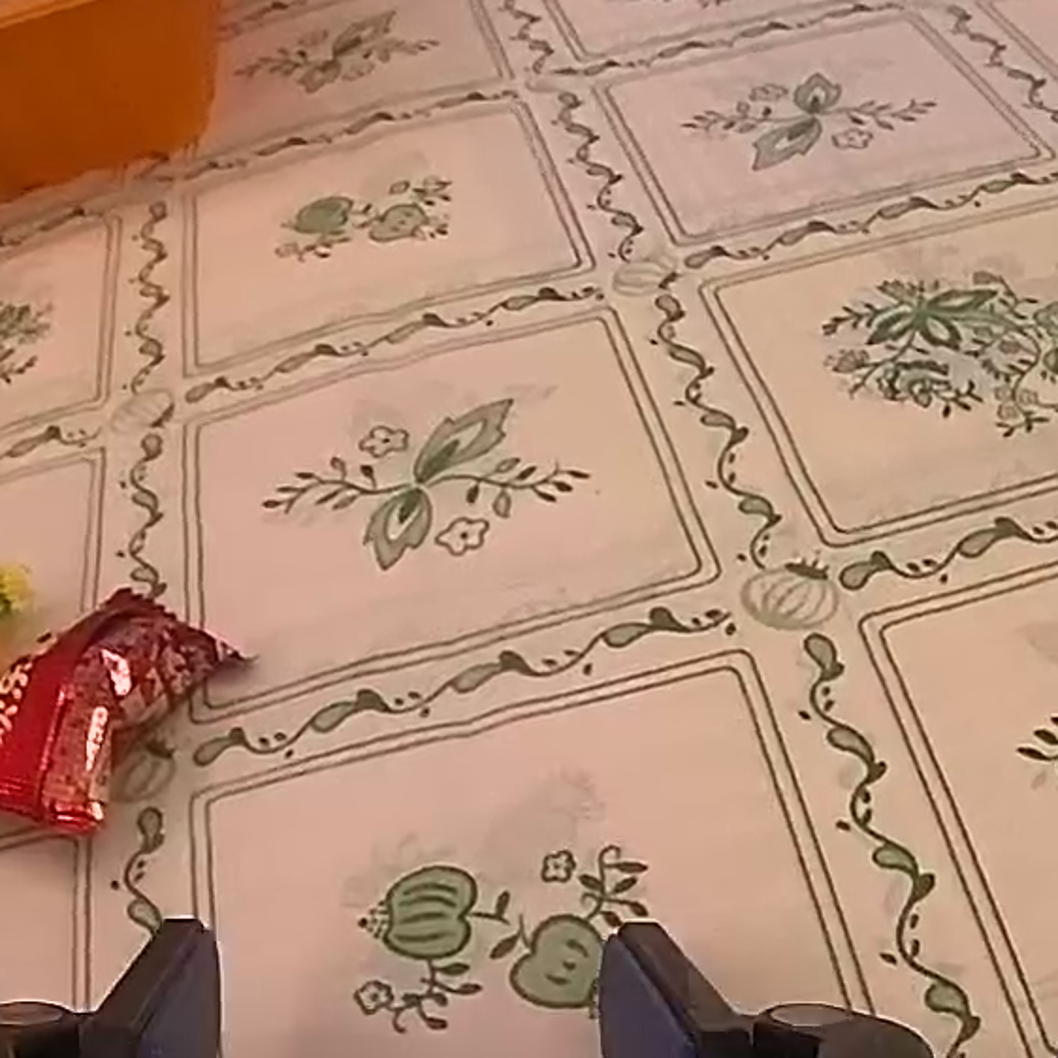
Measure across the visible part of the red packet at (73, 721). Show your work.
True size ≈ 4.0 cm
Endpoints: (2, 808), (165, 611)
Size in pixels = √((165 − 2)² + (808 − 611)²) = 256 px
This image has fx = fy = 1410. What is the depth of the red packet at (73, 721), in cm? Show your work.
Distance from the camera = focal length × true size / size in pixels = 1410 × 4.0 / 256 = 22.0 cm
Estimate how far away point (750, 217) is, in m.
0.27
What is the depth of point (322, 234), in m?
0.30
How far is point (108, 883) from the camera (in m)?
0.20
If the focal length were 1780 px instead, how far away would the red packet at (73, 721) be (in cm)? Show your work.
Distance from the camera = focal length × true size / size in pixels = 1780 × 4.0 / 256 = 27.8 cm
